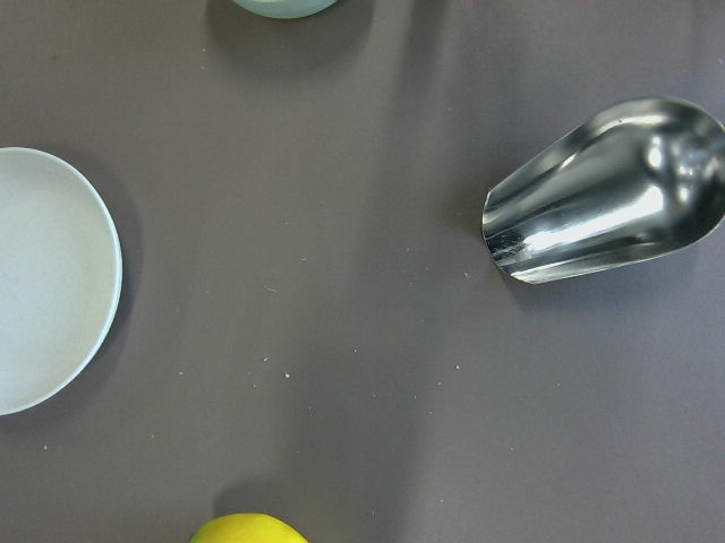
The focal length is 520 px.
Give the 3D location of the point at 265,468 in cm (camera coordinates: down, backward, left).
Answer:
(13.7, -36.0, 6.7)

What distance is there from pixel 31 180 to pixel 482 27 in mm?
365

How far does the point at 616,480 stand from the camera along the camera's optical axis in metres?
0.325

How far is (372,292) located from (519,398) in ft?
0.392

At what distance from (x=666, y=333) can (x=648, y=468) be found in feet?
0.279

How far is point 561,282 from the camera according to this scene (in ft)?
1.134

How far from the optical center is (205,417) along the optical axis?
14.60 inches

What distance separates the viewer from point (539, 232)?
33.6 centimetres

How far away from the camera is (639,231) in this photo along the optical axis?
318 millimetres

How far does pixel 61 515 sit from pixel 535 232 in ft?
1.276

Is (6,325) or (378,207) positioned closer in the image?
(378,207)

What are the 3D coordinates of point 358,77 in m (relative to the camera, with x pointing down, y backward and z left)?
(-0.143, -0.388, 0.004)

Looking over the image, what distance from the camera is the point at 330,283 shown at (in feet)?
1.214

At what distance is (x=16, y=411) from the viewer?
0.374 metres

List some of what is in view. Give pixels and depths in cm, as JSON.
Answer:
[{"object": "metal scoop", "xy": [606, 192], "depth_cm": 32.6}]

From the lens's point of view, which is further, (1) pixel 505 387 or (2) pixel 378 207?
(2) pixel 378 207

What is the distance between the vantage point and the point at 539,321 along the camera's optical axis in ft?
1.130

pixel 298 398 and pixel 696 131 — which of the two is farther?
pixel 298 398
